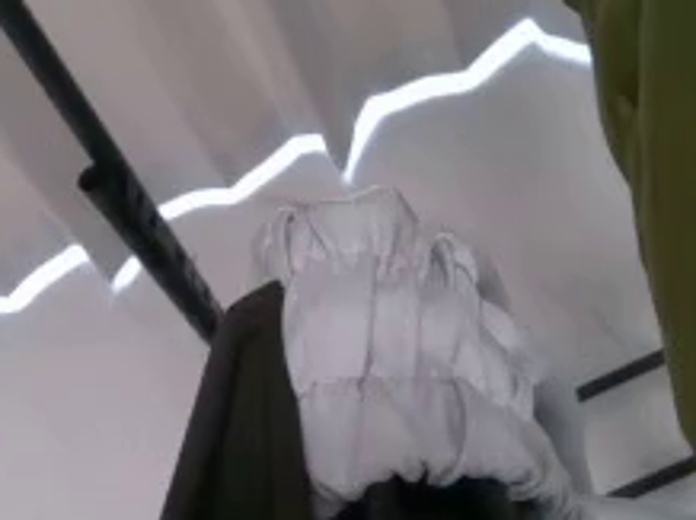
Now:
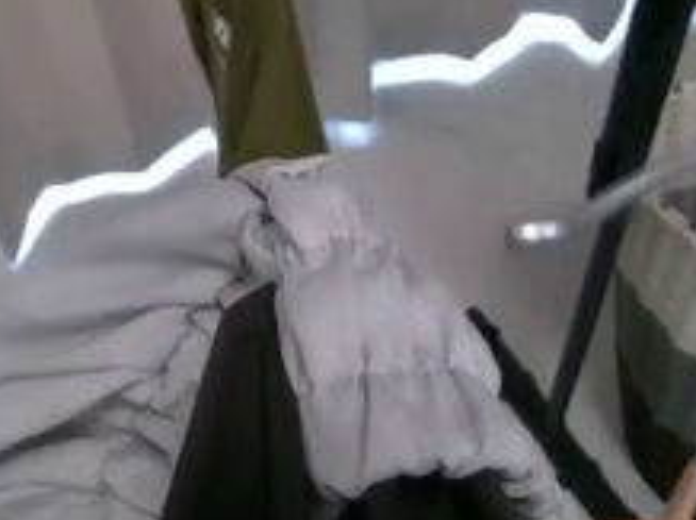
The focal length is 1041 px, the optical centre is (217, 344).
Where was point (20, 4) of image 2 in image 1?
out of view
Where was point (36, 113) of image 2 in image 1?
[359, 21]
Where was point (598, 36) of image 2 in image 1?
out of view
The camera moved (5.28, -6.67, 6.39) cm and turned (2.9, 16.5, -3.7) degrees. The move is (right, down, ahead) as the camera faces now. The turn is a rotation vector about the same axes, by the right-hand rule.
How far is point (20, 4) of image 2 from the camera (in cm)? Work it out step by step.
In image 1: out of view, so can't triangulate
Depth by eye ≈ 135.3 cm
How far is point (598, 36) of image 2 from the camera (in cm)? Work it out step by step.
In image 1: out of view, so can't triangulate
Depth by eye ≈ 172.7 cm
